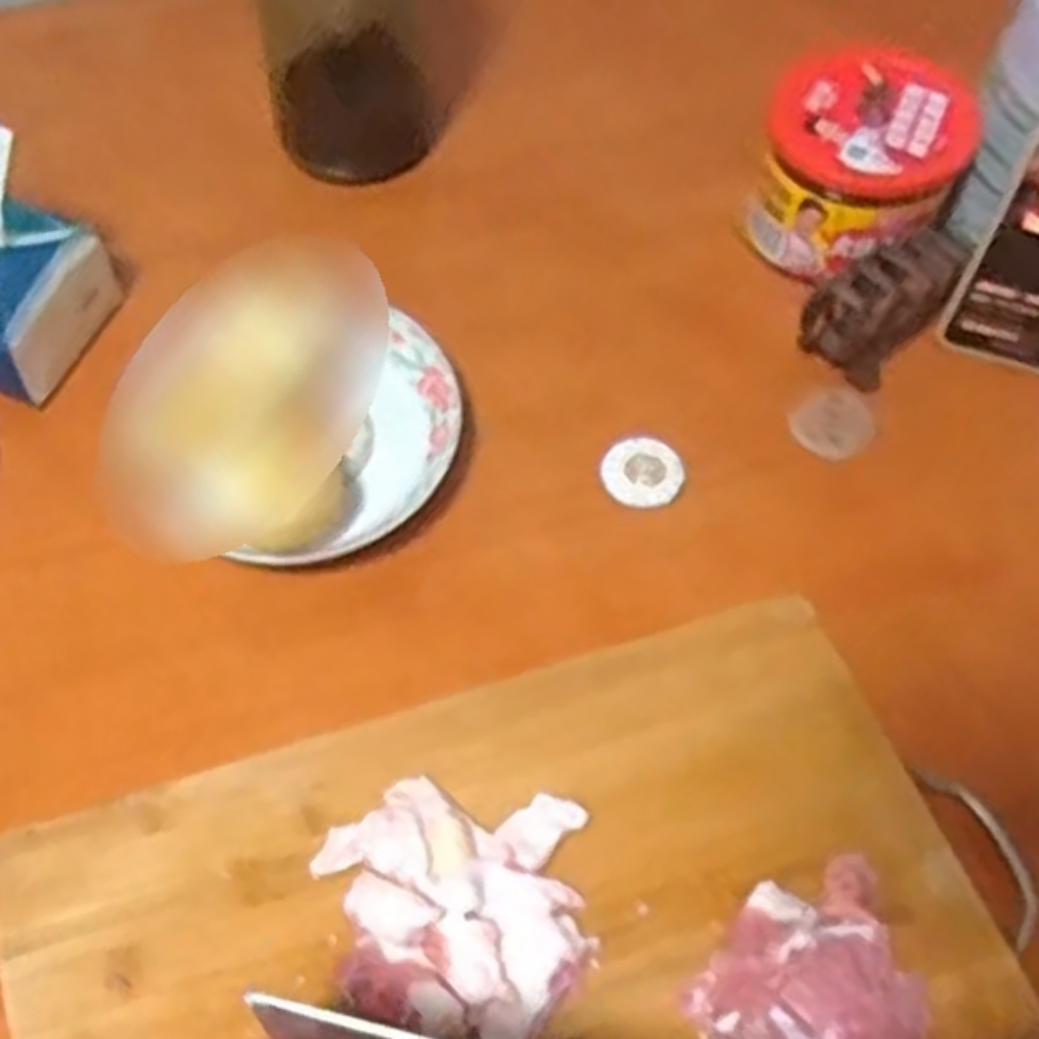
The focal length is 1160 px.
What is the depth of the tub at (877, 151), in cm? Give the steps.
Edges: (814, 57), (815, 286)
Actual size ~ 12.4 cm
Apparent size = sqrt((815 - 814)**2 + (286 - 57)**2) = 229 px
Distance = focal length * actual size / apparent size = 1160 * 12.4 / 229 = 62.8 cm
